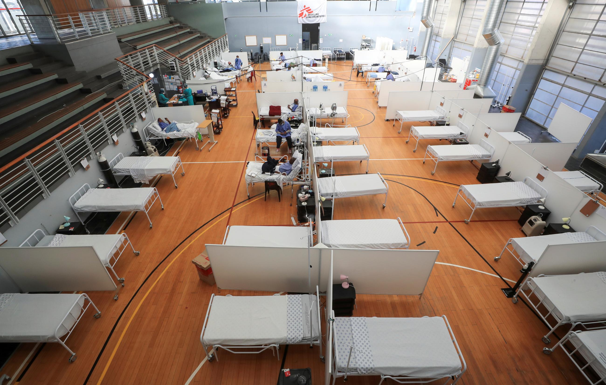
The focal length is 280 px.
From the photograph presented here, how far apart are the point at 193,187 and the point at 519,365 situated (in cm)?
809

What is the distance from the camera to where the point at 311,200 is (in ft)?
22.2

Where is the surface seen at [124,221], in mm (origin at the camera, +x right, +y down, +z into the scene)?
(-4468, 730, 6906)

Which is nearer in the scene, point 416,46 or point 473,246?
point 473,246

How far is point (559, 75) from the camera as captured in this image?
1096 centimetres

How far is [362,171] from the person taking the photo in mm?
8812

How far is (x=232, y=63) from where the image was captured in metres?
19.8

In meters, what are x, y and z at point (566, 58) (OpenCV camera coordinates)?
(10.17, -5.16, 10.63)

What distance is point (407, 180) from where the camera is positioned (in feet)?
27.6

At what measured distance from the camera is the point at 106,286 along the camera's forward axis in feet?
16.9

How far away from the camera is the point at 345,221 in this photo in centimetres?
571

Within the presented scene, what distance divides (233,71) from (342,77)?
721 cm

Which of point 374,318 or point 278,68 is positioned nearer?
point 374,318

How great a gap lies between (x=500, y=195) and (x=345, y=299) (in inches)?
192

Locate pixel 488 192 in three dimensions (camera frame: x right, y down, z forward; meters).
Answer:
(4.50, 0.01, 6.67)

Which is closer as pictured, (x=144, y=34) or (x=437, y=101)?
(x=437, y=101)

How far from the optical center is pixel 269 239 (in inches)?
205

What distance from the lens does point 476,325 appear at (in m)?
4.69

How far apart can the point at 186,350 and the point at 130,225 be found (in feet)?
12.4

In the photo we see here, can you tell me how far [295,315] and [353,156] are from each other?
520 cm

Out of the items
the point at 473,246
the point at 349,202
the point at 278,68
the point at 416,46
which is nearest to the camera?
the point at 473,246

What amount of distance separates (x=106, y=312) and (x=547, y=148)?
10903 mm

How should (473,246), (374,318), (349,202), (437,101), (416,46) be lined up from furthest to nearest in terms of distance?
(416,46) → (437,101) → (349,202) → (473,246) → (374,318)
